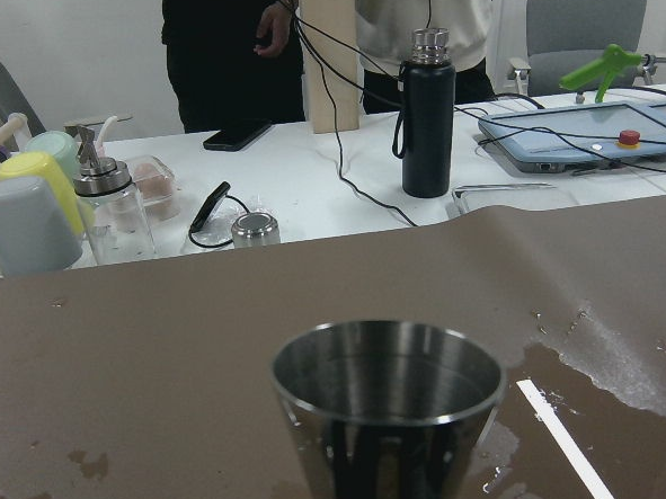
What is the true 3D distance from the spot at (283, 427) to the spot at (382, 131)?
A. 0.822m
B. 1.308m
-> A
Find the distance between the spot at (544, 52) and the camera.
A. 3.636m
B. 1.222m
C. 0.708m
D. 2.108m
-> D
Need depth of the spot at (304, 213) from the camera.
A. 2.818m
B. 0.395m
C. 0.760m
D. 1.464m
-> C
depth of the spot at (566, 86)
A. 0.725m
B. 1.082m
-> B
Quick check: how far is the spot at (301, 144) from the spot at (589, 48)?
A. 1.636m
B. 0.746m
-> A
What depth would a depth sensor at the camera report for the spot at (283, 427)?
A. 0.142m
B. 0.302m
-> B
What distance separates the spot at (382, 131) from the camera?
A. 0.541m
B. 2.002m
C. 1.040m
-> C
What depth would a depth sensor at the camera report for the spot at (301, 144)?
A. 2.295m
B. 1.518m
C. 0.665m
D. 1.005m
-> D
